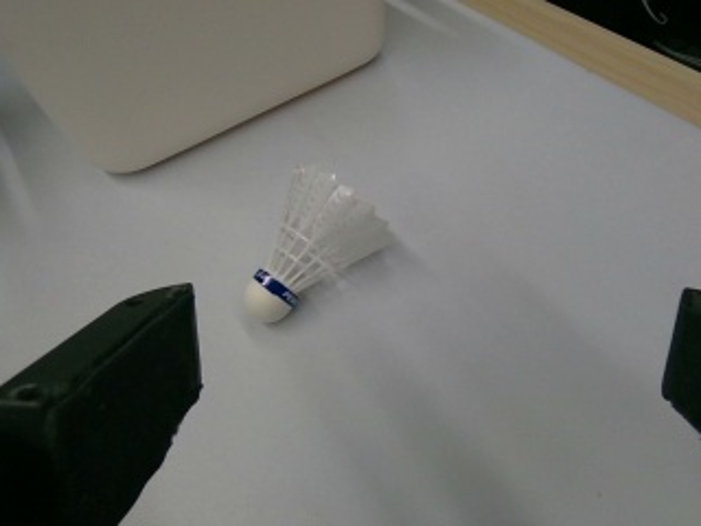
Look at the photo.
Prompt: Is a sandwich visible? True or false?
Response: false

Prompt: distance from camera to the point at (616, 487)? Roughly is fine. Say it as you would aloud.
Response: one hundred eighty-nine millimetres

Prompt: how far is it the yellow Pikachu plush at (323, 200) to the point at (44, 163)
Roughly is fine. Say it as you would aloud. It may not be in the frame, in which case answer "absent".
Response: absent

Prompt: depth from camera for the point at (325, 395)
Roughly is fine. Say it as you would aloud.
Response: two hundred twenty-eight millimetres

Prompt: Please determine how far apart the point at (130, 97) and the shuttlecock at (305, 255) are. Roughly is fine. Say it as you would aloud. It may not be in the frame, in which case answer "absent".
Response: one hundred fifty-one millimetres

